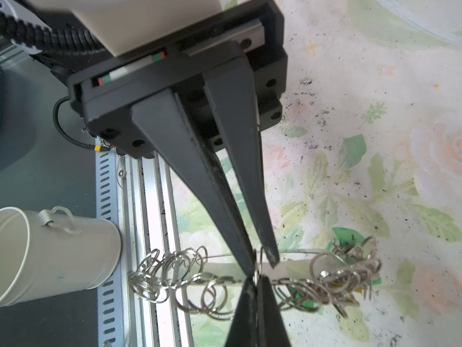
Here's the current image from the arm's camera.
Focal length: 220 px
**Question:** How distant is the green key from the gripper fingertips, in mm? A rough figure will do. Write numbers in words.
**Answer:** One hundred ninety-seven millimetres

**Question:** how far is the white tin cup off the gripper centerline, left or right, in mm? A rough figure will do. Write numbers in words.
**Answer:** Left: two hundred twenty millimetres

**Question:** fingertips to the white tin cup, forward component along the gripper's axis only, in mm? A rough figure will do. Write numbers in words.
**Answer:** Ninety-nine millimetres

